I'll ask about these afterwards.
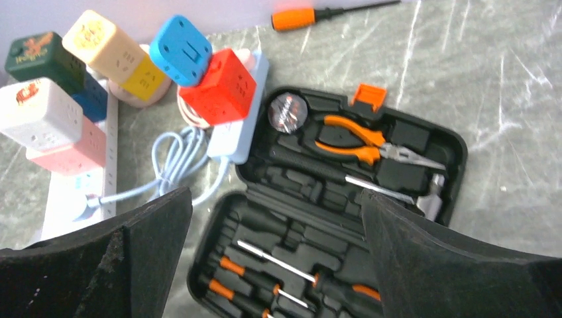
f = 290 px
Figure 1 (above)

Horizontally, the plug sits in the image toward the left.
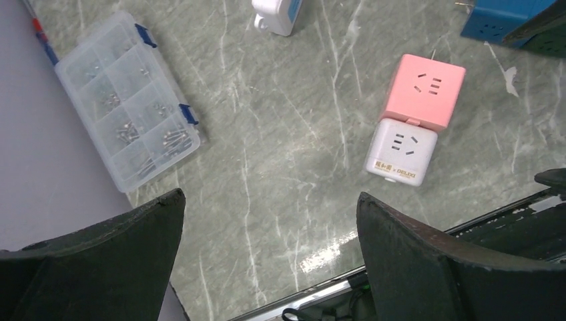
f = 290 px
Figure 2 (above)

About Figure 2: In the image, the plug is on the right.
